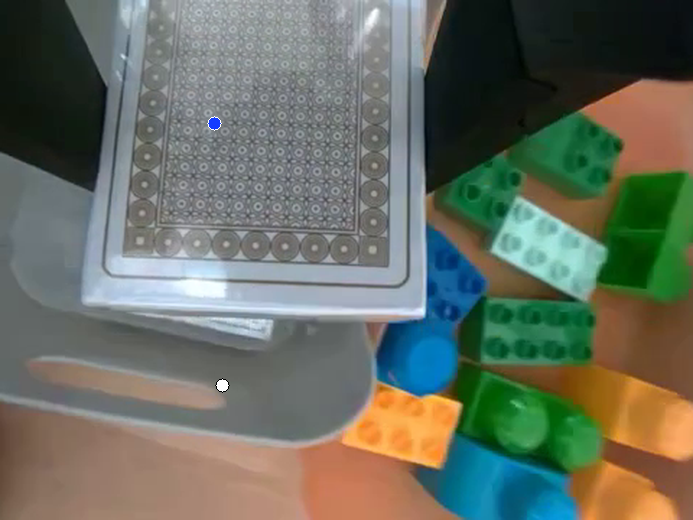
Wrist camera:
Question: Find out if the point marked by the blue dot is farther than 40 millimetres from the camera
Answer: Yes

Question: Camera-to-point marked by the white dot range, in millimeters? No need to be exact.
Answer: Around 164 millimetres

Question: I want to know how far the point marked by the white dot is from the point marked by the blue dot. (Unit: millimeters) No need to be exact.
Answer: Around 104 millimetres

